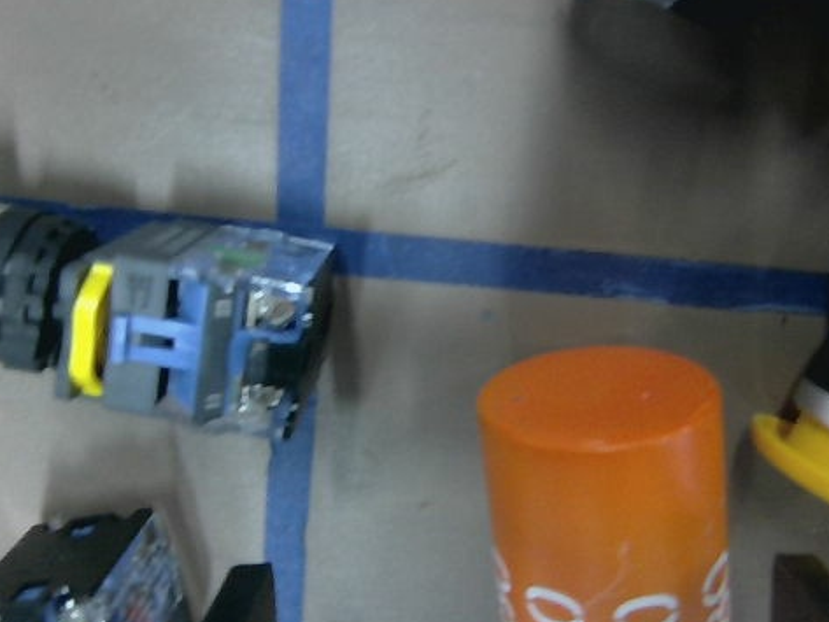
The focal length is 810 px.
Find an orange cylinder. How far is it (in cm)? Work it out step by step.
Position in the image: (602, 437)
Edge pixels: (492, 532), (725, 523)
Span in the image = √((725 - 492)² + (532 - 523)²) = 233 px
Physical span ≈ 4.3 cm
Distance = focal length × physical span / span in the image = 810 × 4.3 / 233 = 14.9 cm
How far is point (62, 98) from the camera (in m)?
0.164
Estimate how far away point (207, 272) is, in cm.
14.0
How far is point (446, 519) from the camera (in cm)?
19.0
